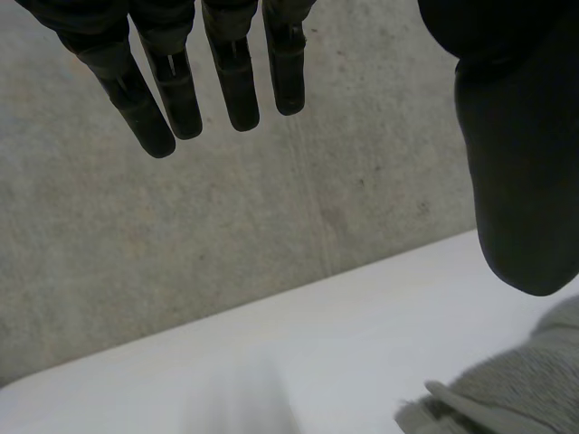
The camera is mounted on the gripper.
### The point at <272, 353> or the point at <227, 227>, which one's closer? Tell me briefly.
The point at <272, 353> is the nearer one.

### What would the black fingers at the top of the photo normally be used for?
They are normally used for gripping and holding objects.

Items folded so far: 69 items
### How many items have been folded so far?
So far, 69 items have been folded.

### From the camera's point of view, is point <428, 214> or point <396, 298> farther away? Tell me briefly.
Point <428, 214>, I'd say.

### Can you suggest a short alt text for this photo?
Black robot hand above a white surface and grey fabric

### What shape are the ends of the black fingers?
The ends of the fingers are rounded.

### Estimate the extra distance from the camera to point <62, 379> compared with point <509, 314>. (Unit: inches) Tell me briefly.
About 5.4 inches further away.

